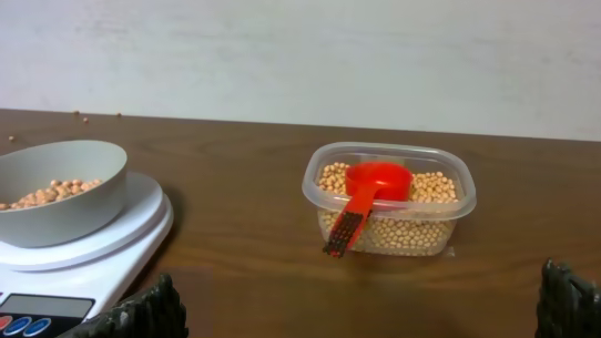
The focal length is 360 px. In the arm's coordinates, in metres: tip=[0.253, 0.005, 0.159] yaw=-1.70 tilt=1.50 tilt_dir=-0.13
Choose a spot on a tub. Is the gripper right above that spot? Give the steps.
Tub: at (466, 200)
Going straight down, the gripper lands: below the picture
Error right in the picture: about 0.100 m
Error up in the picture: about 0.198 m
Picture right, in the arm's axes = (cos(yaw), sin(yaw)) = (cos(-1.70), sin(-1.70)) = (-0.129, -0.992)
Picture up, in the arm's axes = (-sin(yaw), cos(yaw)) = (0.992, -0.129)
Move = error right * picture right + error up * picture up = 0.100 * (-0.129, -0.992) + 0.198 * (0.992, -0.129) = (0.184, -0.125) m
Goal = tip + move = (0.253, 0.005) + (0.184, -0.125) = (0.437, -0.120) m
Length of the move = sqrt(0.184^2 + (-0.125)^2) = 0.222 m
Lined up (within 0.02 m)? 0.222 >= 0.02, so no
